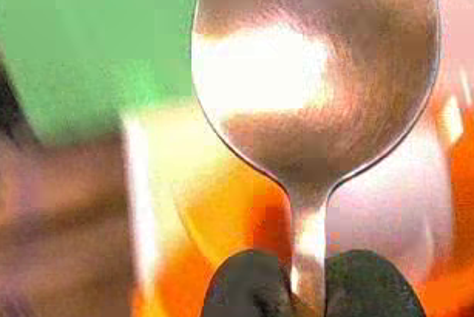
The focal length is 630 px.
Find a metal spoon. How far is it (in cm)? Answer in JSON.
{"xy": [315, 30], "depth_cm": 11.1}
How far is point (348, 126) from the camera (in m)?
0.109
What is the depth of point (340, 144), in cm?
10.9
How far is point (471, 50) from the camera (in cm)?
42.0
